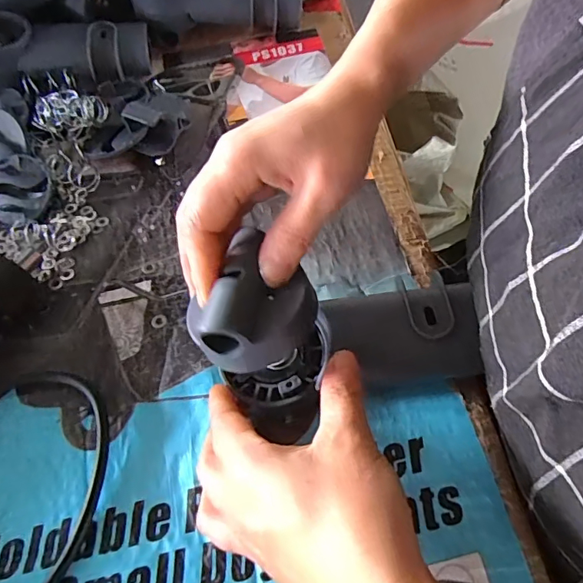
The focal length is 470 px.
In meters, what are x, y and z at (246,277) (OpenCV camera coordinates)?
(-0.021, -0.007, 0.227)

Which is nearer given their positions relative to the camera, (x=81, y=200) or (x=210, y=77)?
(x=81, y=200)

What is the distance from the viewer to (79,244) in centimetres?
36.0

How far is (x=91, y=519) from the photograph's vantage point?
0.270 metres

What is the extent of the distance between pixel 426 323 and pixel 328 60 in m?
0.299

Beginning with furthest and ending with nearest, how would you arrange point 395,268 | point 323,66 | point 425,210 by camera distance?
point 425,210 → point 323,66 → point 395,268

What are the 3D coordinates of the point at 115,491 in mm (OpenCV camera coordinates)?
(-98, 111, 277)

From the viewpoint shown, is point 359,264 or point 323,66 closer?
point 359,264

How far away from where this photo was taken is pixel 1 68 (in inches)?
15.93

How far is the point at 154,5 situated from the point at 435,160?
0.628m

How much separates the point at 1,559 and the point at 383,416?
21.7 cm

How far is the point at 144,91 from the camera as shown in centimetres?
42.4

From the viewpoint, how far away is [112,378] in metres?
0.308

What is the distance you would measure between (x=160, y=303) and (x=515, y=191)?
0.781 feet

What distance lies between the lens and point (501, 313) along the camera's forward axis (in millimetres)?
205

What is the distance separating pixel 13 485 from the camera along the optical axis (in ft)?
0.924

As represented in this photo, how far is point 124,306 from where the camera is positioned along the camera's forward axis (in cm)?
33.4

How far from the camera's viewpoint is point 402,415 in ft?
0.911

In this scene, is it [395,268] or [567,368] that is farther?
[395,268]

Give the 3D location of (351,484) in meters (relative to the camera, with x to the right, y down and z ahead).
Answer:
(0.023, 0.074, 0.187)

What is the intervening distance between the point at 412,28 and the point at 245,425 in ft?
0.745

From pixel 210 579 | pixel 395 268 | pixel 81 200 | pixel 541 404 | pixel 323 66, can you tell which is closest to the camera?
pixel 541 404

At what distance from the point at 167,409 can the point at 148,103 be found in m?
0.256
